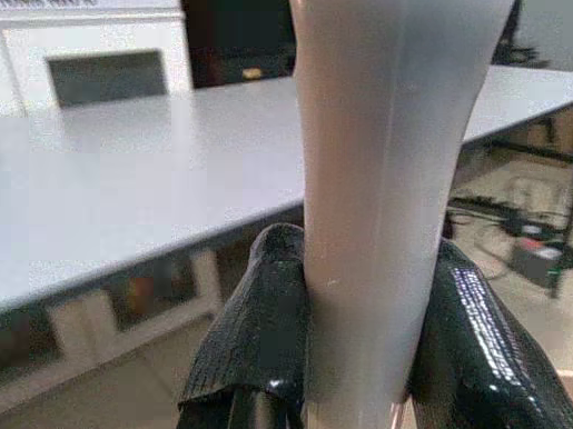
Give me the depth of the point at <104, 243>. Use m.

I'd estimate 0.40 m.

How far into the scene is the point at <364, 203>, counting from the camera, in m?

0.06 m, roughly.

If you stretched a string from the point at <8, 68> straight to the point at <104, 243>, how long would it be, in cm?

Around 63 cm, point to point.

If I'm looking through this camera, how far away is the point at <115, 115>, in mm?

The point at <115, 115> sits about 838 mm away.

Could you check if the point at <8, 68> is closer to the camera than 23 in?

nope

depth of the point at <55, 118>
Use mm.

It's 828 mm away.

